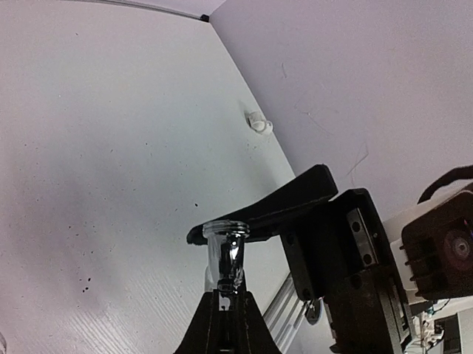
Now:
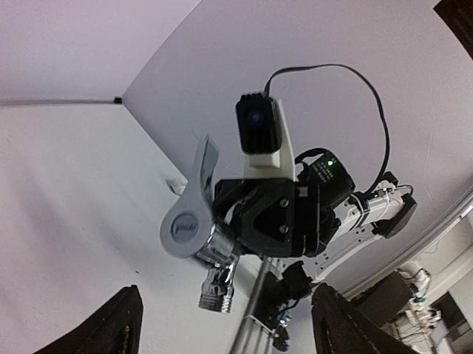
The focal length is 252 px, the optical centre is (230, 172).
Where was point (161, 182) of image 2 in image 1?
[238, 113]
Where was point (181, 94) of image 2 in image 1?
[277, 26]
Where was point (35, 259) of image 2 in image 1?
[83, 172]
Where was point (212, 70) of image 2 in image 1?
[317, 9]
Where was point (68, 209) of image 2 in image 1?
[133, 120]
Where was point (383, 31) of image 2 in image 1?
out of view
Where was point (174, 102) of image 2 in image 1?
[268, 32]
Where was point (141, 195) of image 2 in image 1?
[216, 121]
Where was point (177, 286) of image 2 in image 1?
hidden
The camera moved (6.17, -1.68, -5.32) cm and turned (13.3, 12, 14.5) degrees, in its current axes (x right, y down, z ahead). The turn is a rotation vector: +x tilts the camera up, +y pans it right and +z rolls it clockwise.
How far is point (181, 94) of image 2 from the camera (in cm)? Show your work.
In image 1: (277, 26)
Lens distortion: too large to triangulate
Estimated depth ~ 76.9 cm
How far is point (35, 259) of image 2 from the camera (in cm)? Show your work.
In image 1: (83, 172)
Lens distortion: too large to triangulate
Estimated depth ~ 27.9 cm
